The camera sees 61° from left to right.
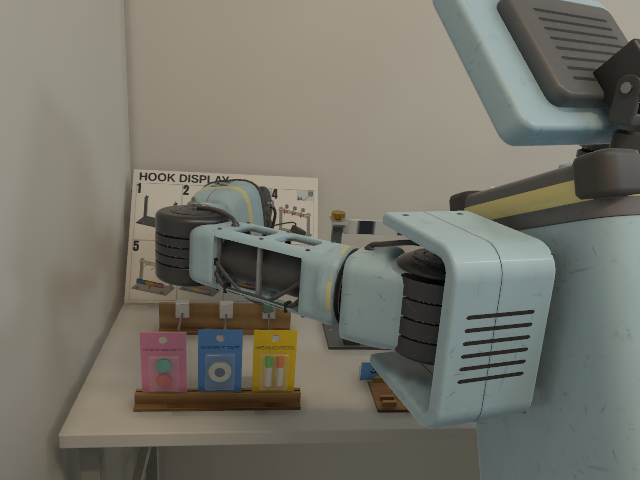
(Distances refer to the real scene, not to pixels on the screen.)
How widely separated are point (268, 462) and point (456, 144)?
1.060 meters

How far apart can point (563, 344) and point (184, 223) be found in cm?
43.7

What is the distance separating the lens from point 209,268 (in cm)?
65.0

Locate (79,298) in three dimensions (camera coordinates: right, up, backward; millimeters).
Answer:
(-405, -98, -907)

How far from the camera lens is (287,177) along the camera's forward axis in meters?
1.266

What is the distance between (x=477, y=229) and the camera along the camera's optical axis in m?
0.504

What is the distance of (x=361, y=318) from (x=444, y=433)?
42.0 cm

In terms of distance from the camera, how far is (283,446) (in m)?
1.592

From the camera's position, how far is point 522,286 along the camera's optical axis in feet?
1.504

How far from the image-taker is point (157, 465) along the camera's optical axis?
1.442m

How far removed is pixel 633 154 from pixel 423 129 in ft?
2.941

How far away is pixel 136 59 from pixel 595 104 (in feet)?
3.139

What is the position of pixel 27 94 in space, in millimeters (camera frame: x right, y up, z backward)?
(-362, 180, -668)

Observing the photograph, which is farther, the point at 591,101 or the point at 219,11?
the point at 219,11

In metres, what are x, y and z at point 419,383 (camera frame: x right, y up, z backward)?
(0.100, -0.145, -0.544)

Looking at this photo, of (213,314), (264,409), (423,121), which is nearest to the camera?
(264,409)

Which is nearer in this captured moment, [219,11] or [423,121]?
[219,11]

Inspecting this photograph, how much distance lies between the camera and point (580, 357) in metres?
0.478

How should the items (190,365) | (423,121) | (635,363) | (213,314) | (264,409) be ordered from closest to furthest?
(635,363) < (264,409) < (190,365) < (213,314) < (423,121)

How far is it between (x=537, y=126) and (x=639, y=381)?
0.266 metres

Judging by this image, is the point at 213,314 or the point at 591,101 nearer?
the point at 591,101

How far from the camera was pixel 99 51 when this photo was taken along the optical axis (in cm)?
98.0

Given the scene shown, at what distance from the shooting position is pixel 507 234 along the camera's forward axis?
0.492m
